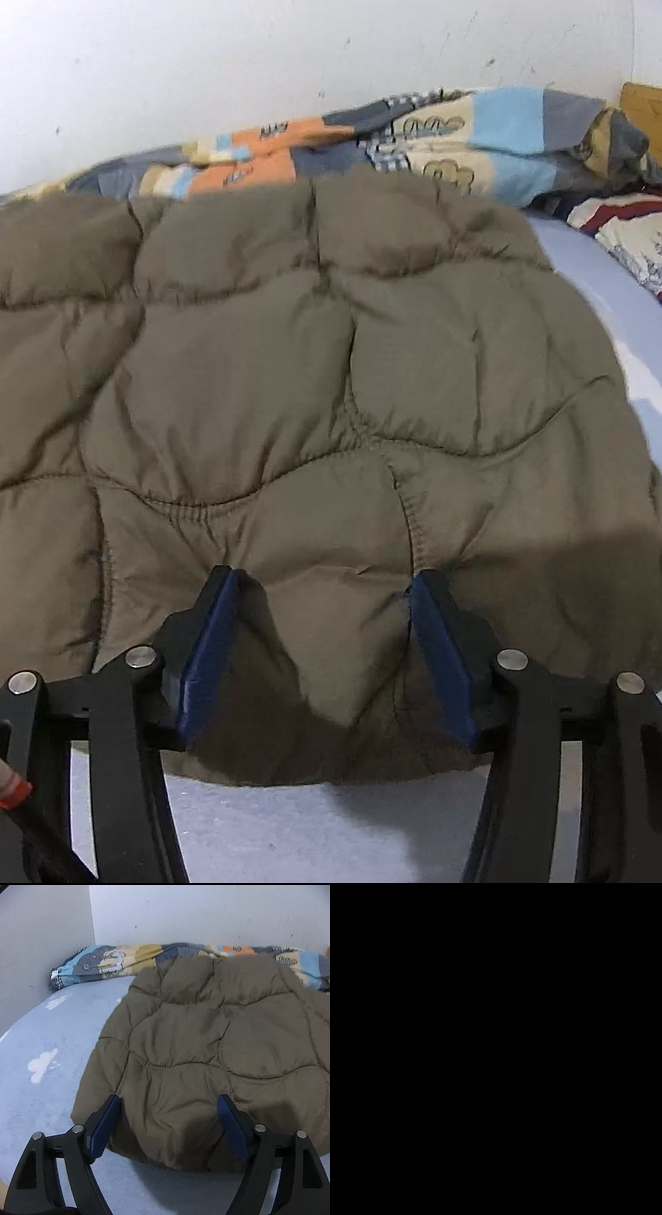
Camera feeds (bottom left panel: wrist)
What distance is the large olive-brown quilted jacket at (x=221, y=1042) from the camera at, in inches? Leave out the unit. 5.4
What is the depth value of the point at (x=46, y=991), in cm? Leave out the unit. 63.9
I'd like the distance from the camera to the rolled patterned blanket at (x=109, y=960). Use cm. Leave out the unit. 63.4
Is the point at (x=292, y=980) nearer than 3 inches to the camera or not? No.
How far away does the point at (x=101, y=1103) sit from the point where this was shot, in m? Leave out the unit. 0.116
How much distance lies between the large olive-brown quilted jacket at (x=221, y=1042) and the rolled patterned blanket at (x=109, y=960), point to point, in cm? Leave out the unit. 72.7
